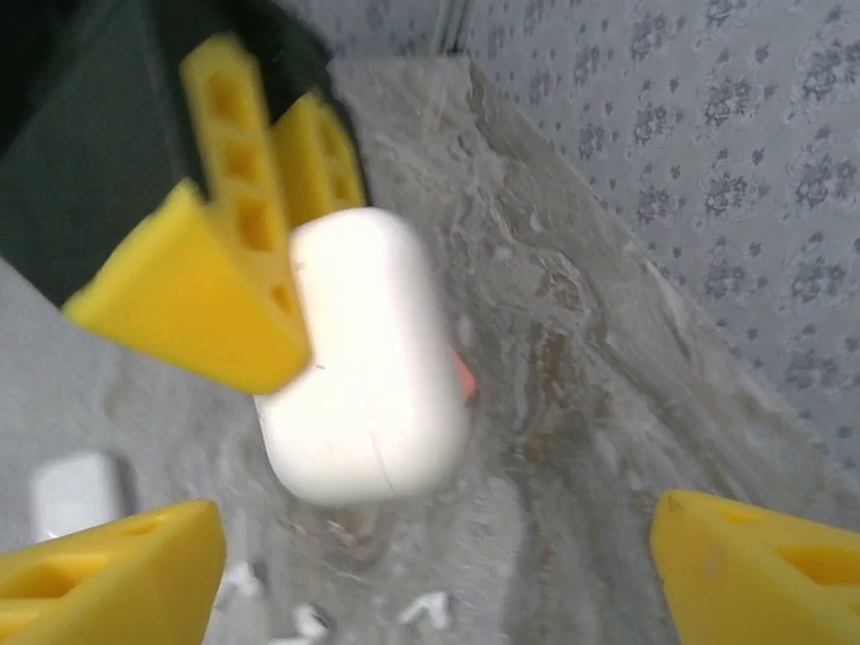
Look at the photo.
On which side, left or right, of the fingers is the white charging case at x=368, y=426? Hmm, left.
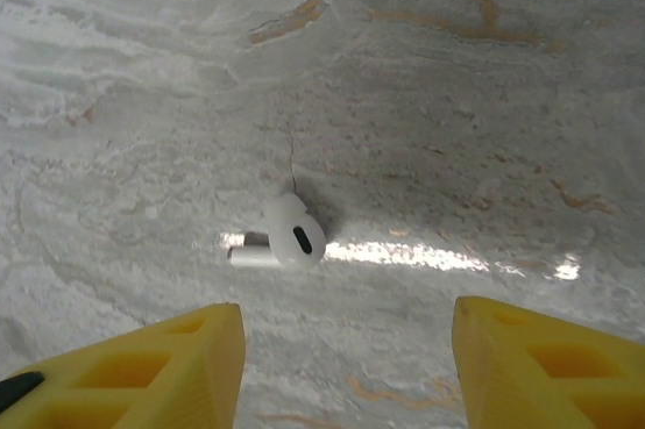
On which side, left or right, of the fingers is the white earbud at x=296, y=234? Hmm, left.
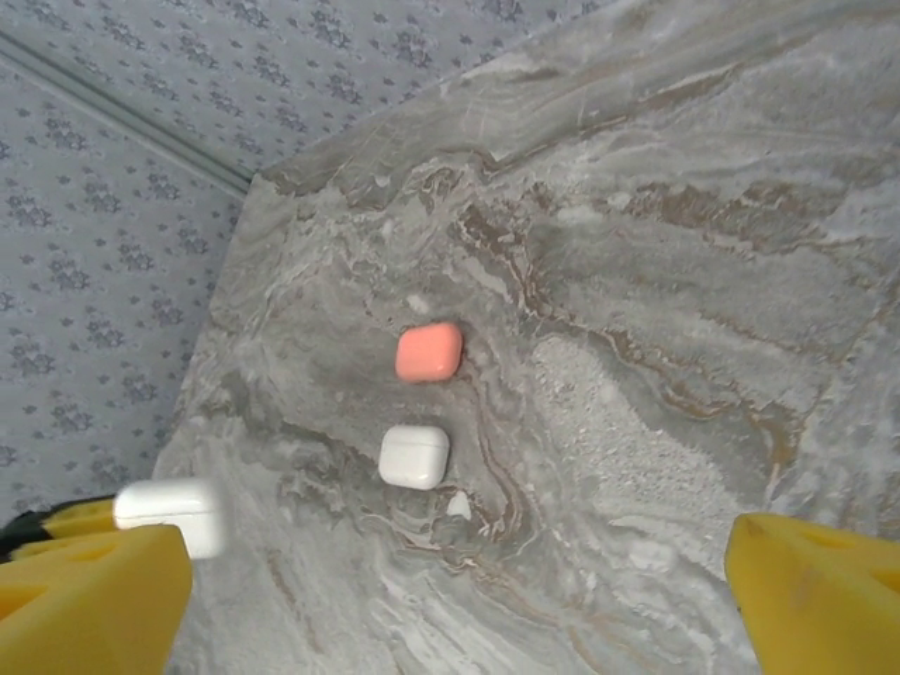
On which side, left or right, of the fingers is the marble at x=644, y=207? Hmm, right.
